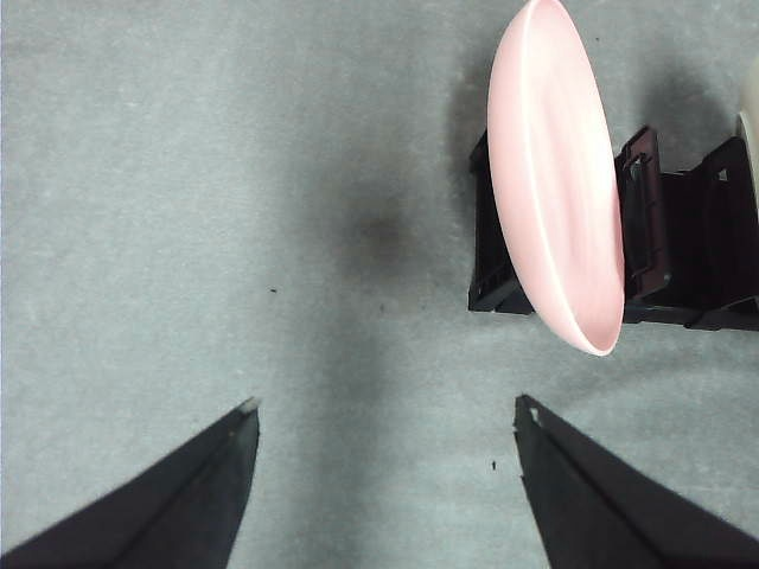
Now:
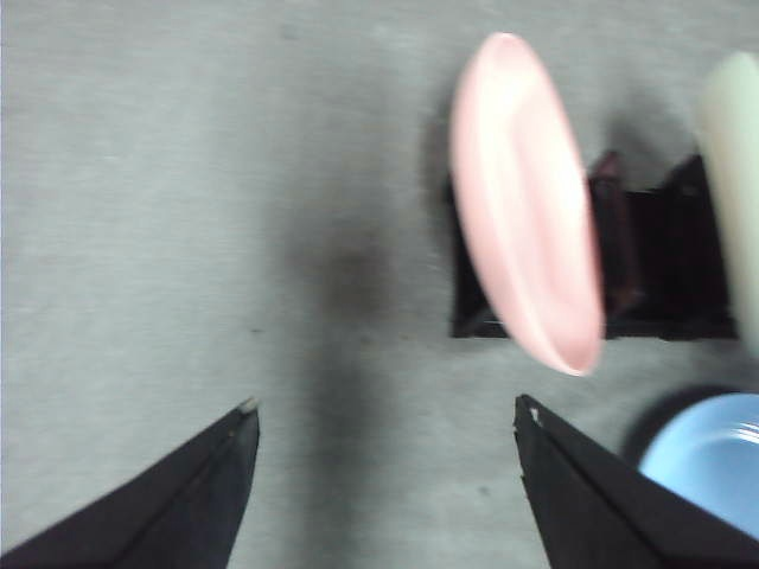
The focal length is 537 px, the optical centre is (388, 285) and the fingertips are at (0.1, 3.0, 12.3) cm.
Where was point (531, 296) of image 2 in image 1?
[559, 274]
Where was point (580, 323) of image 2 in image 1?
[604, 304]
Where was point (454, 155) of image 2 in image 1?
[489, 118]
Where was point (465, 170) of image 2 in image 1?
[500, 134]
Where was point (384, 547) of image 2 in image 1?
[392, 512]
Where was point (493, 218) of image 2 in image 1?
[527, 186]
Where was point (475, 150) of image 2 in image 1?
[512, 113]
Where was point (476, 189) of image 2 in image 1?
[510, 154]
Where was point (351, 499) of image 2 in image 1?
[361, 463]
